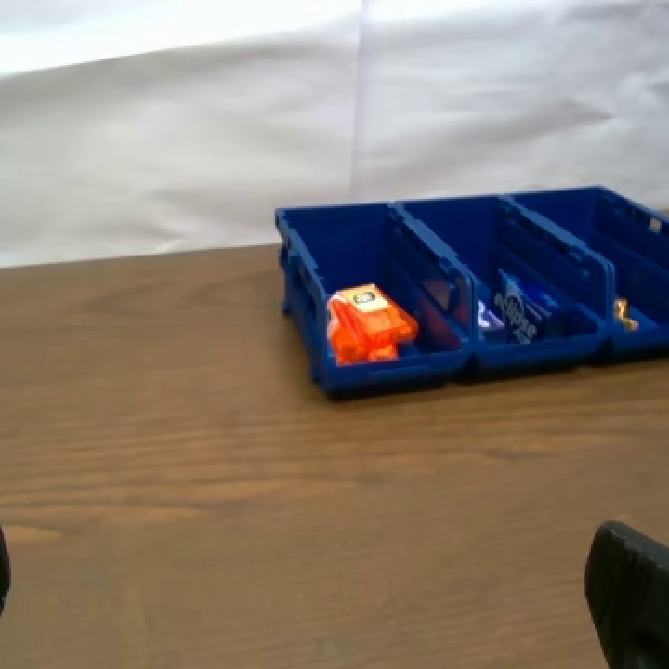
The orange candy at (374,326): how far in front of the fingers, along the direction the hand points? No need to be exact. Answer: approx. 30 cm
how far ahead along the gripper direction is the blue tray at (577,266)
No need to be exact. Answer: approx. 34 cm
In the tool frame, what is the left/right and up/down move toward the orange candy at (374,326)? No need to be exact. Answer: 4 cm right / 10 cm down
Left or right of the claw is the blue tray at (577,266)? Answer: right
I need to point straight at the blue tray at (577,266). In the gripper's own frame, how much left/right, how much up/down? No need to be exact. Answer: 18 cm right / 7 cm down
